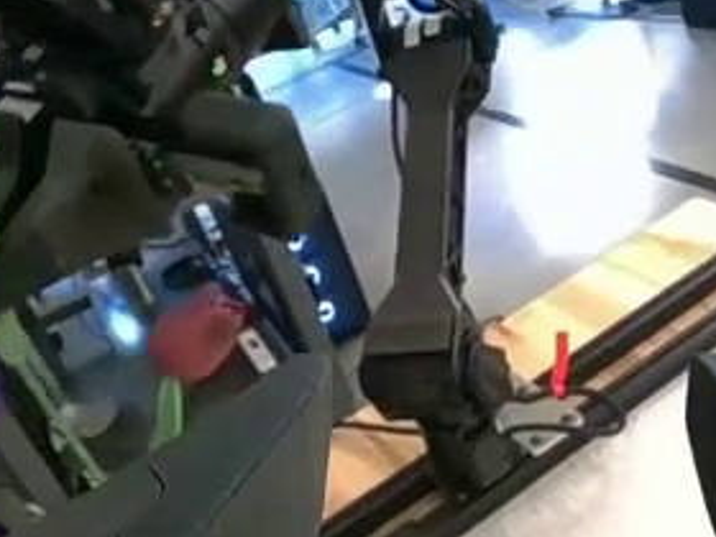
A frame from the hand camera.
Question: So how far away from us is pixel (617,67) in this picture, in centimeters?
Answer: Approx. 358.3 cm.

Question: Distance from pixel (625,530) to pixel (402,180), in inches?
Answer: Approx. 11.3 in.

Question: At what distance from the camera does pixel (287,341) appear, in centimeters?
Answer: Approx. 179.4 cm.

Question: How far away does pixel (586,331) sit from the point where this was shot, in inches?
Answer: Approx. 29.1 in.

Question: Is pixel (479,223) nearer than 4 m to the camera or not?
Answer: Yes.

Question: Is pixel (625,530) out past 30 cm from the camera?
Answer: Yes.

